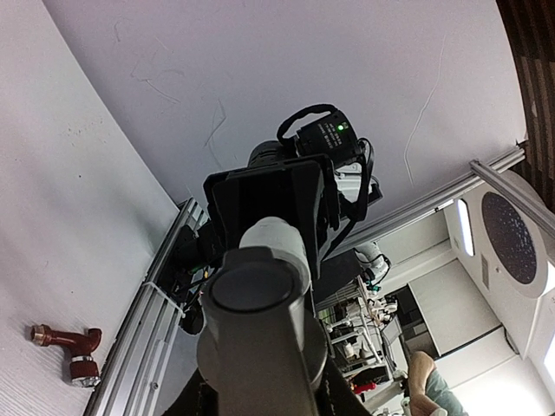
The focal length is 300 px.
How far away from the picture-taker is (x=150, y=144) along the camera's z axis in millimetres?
658

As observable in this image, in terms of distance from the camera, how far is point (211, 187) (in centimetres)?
22.1

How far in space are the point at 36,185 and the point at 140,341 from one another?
288 millimetres

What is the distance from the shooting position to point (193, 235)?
666 mm

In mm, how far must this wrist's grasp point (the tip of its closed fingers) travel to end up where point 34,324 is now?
346

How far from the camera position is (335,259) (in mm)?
1568

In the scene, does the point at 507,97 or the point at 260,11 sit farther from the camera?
the point at 507,97

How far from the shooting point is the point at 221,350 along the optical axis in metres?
0.06

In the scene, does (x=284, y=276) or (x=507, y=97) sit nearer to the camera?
(x=284, y=276)

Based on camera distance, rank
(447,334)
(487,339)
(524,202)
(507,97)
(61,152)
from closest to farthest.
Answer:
(61,152) → (524,202) → (507,97) → (487,339) → (447,334)

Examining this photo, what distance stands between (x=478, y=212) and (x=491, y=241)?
47.2 cm

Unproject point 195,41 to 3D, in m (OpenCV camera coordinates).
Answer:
(-0.160, -0.348, 0.557)

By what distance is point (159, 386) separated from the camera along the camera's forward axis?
375 millimetres

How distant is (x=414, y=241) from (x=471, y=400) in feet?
10.54

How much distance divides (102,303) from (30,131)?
302 mm

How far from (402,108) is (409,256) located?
5.68 metres

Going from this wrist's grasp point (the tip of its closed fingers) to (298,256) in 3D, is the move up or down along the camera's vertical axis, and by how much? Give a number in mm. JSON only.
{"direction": "up", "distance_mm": 27}

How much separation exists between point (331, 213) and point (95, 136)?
514mm

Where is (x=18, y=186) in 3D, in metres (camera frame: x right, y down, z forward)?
(-0.357, -0.023, 0.314)

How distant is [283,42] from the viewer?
55.7 centimetres

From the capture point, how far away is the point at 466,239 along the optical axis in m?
3.91

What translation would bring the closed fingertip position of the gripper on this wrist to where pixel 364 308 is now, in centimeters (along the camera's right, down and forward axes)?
(88.6, 94.0, 245.7)

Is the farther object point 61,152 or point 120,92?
point 120,92

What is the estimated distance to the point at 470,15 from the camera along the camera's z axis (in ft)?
1.58

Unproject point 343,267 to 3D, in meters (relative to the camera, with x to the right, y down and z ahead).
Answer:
(0.410, 0.357, 1.578)

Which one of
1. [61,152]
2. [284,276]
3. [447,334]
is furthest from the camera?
[447,334]

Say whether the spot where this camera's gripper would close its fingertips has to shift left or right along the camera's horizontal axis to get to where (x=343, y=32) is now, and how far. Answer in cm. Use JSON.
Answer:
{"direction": "right", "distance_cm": 15.5}
